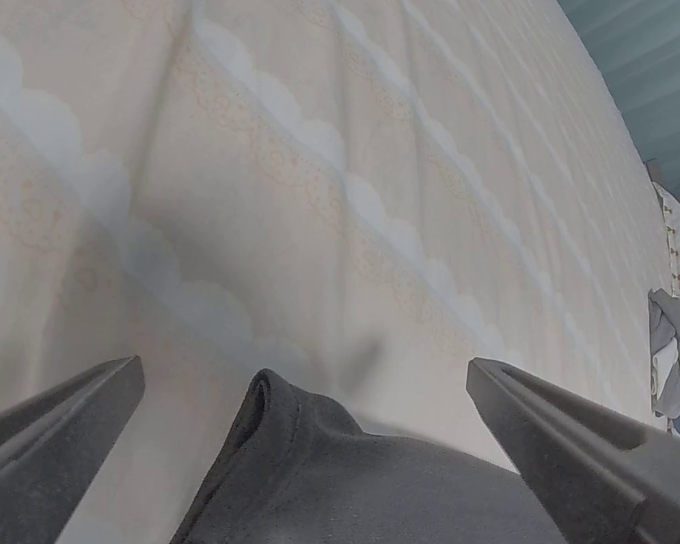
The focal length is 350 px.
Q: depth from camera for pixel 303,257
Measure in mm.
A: Depth: 128 mm.
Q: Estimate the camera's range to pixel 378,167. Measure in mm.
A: About 159 mm from the camera.
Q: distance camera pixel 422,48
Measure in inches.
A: Roughly 8.0 in.
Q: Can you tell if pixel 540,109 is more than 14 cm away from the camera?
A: Yes
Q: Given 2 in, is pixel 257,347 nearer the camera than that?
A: No
